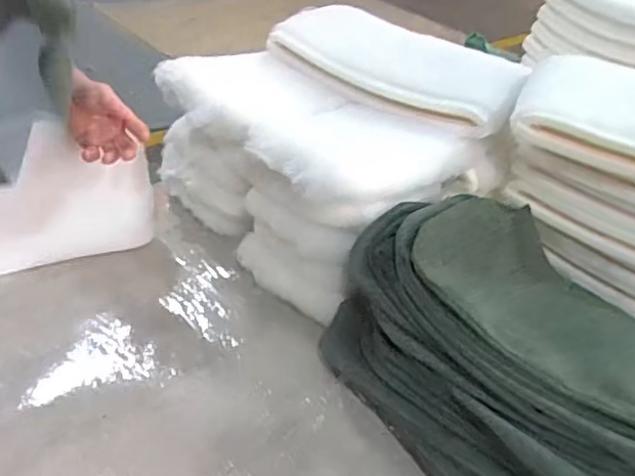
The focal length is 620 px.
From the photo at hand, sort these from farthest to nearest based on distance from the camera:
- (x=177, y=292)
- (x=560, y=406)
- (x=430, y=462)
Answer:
(x=177, y=292) → (x=430, y=462) → (x=560, y=406)

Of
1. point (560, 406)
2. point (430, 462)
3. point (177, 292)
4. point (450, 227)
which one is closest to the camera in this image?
point (560, 406)

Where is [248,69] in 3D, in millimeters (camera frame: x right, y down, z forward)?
(-122, -299, 1099)

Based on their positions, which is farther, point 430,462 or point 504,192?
point 504,192

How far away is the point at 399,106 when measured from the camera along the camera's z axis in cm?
100.2

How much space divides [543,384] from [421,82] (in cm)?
53.9

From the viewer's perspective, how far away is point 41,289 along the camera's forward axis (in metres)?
0.947

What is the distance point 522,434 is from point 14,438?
23.08 inches

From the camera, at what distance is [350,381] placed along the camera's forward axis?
0.811 meters

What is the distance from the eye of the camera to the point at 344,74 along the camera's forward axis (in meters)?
1.076

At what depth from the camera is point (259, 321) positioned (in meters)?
0.935

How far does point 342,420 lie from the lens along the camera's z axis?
2.651 ft

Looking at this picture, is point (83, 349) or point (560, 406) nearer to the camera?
point (560, 406)

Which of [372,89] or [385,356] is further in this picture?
[372,89]

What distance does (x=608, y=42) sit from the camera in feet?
5.162

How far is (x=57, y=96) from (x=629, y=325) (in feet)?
2.445

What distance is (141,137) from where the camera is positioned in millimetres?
873

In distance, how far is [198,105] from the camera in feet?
3.117

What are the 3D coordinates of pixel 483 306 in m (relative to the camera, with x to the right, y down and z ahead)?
(0.201, 0.083, 0.752)

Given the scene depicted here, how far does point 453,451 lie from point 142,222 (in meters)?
0.616

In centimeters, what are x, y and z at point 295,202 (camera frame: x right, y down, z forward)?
(-3.1, -5.0, 86.1)

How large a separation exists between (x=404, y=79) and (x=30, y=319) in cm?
69.1

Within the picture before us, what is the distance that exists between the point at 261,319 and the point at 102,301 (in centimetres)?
24.5
